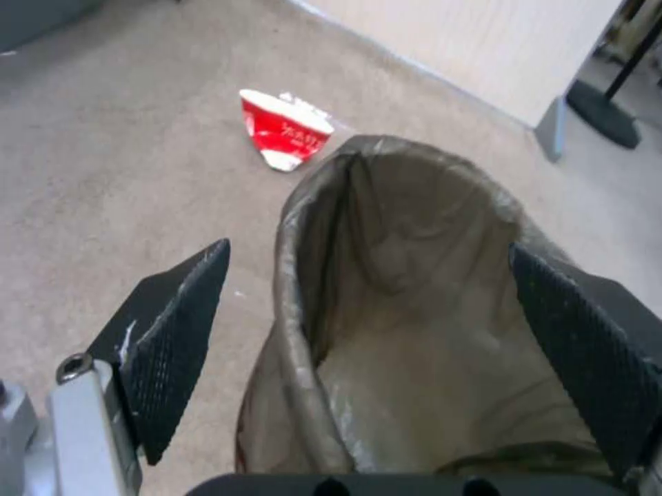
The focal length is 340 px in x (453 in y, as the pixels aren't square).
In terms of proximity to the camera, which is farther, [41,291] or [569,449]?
[41,291]

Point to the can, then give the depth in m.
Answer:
(414, 331), 0.348 m

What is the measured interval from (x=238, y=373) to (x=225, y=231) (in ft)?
0.557

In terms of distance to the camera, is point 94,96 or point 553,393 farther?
point 94,96

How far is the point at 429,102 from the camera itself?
0.994m

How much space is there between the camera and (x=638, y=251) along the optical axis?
0.951 m

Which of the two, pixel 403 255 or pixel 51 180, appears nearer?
pixel 403 255

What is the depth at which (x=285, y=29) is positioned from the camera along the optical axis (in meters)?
0.921

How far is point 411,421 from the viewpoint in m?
0.355

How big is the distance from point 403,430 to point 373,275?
133mm

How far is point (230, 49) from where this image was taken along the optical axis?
77.3 centimetres

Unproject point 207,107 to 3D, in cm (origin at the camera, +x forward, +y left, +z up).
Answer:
(63.5, 22.9, 20.1)

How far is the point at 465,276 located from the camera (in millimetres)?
307

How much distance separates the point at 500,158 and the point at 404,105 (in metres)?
0.299

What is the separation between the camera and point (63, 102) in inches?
20.47

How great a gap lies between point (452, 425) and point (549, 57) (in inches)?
42.61

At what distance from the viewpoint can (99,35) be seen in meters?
0.637

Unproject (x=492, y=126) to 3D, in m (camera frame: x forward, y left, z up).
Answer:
(1.072, -0.515, 0.294)
